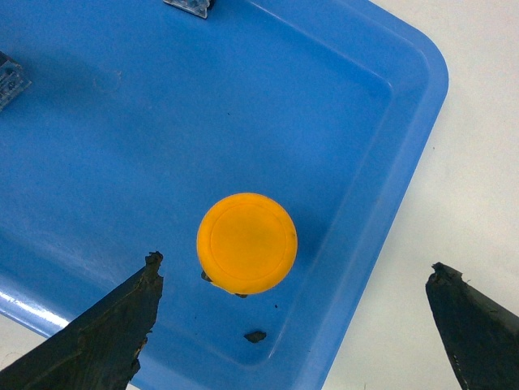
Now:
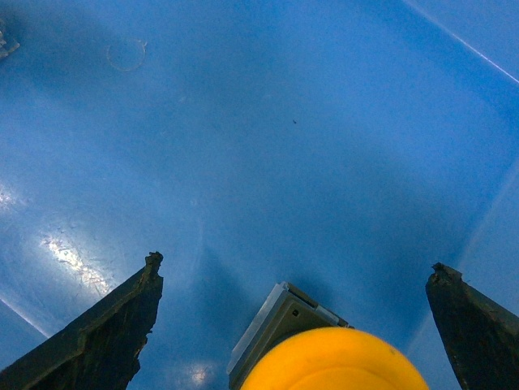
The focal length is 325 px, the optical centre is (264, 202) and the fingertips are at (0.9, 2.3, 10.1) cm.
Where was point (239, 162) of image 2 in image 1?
[194, 144]
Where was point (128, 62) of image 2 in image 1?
[109, 86]
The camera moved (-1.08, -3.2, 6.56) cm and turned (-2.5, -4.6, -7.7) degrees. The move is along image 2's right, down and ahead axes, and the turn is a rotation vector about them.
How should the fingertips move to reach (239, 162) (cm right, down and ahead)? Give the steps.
Match in image 1: (194, 144)
Lens distortion: small
With the camera's turn undone = (194, 144) rotated by (2.5, 4.6, 7.7) degrees = (230, 123)
Disparity in y = 123 - 162 = -39 px
Pixels from centre = 123 - 202 = -79 px
Depth = (focal length × move down - pixels from centre × move ahead) / disparity = (325 × (-3.2) - (-79) × 6.56) / (-39) = (-1040 - (-518.24)) / (-39) = -521.76 / (-39) = 13.4 cm
Right of the camera = (x - centre x) × depth / focal length = (239 - 264) × 13.4 / 325 = -1.0 cm
Down from the camera = (y - centre y) × depth / focal length = (162 - 202) × 13.4 / 325 = -1.6 cm
Offset = (right, down, depth) - fingertips = (-1.0, -1.6, 13.4) - (0.9, 2.3, 10.1) = (-1.9, -3.9, 3.3) cm
Would closing now pinch that exact spot? no
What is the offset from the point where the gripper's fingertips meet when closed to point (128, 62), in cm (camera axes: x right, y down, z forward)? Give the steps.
Match in image 1: (109, 86)
Lens distortion: small
With the camera's turn undone = (109, 86) rotated by (2.5, 4.6, 7.7) degrees = (155, 56)
Disparity in x = 155 - 128 = 27 px
Pixels from centre = 155 - 264 = -109 px
Depth = (focal length × move right - pixels from centre × move ahead) / disparity = (325 × (-1.08) - (-109) × 6.56) / 27 = (-351 - (-715.04)) / 27 = 364.04 / 27 = 13.5 cm
Right of the camera = (x - centre x) × depth / focal length = (128 - 264) × 13.5 / 325 = -5.6 cm
Down from the camera = (y - centre y) × depth / focal length = (62 - 202) × 13.5 / 325 = -5.8 cm
Offset = (right, down, depth) - fingertips = (-5.6, -5.8, 13.5) - (0.9, 2.3, 10.1) = (-6.5, -8.1, 3.4) cm
Would closing now pinch that exact spot? no
